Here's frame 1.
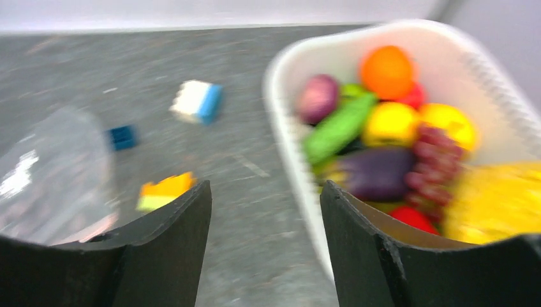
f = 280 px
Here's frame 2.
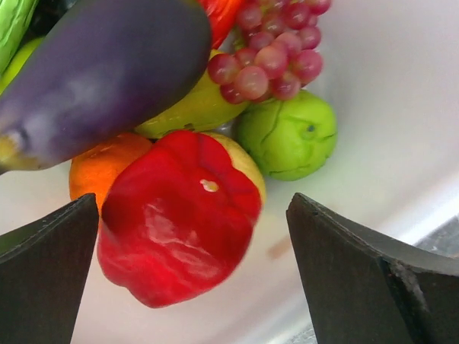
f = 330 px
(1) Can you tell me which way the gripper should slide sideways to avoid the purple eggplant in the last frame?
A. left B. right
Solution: B
